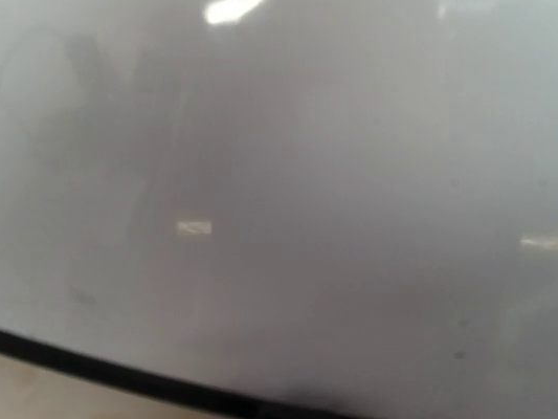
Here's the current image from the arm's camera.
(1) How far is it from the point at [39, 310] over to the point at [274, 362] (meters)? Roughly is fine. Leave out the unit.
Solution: 0.06
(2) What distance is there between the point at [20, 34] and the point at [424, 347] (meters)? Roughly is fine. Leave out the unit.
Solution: 0.14
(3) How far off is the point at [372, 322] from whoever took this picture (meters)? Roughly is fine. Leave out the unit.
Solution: 0.12
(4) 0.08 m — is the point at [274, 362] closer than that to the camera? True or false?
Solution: False
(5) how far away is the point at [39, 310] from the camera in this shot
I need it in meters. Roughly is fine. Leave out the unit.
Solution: 0.13
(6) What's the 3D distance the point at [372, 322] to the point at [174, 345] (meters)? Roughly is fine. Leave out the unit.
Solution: 0.05
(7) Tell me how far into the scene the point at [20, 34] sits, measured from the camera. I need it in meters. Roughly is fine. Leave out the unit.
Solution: 0.14
